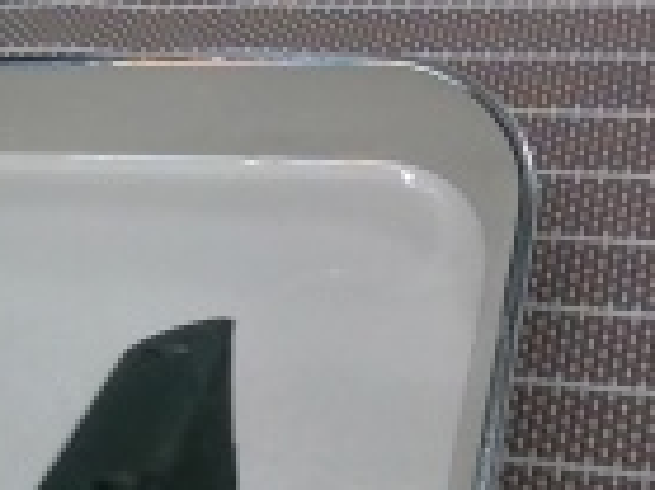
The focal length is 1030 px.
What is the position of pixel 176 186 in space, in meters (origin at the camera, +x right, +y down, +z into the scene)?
(-0.027, -0.010, 0.186)

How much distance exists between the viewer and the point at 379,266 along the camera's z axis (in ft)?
0.543

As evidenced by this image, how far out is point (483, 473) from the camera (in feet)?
0.407

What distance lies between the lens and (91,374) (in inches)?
6.66

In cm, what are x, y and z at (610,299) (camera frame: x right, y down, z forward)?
(4.3, 0.8, 15.2)

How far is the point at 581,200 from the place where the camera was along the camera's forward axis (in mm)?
164

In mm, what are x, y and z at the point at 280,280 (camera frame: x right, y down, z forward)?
(-8, 6, 169)

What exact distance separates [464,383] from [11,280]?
8.6 cm

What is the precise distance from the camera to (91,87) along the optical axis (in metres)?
0.186

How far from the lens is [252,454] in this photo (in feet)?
0.501

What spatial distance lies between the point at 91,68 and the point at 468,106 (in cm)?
6.9

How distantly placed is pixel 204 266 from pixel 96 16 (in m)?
0.075

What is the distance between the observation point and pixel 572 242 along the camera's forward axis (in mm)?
160

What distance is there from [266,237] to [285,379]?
0.090 feet

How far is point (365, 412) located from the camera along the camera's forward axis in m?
0.152

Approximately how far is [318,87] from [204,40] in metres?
0.048

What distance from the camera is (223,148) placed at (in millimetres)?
185
